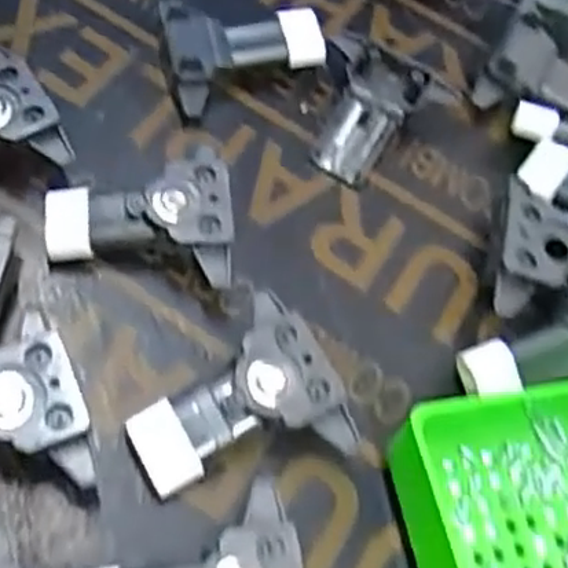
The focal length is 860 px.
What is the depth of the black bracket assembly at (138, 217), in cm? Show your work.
Opposite edges: (44, 217), (233, 217)
Real size ≈ 6.8 cm
Size in the image = 233 - 44 = 189 px
Distance = focal length * real size / size in the image = 860 * 6.8 / 189 = 30.9 cm
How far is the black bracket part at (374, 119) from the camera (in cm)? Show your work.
Opposite edges: (313, 164), (425, 66)
Real size ≈ 6.1 cm
Size in the image = sqrt((425 - 313)^2 + (164 - 66)^2) = 149 px
Distance = focal length * real size / size in the image = 860 * 6.1 / 149 = 35.2 cm
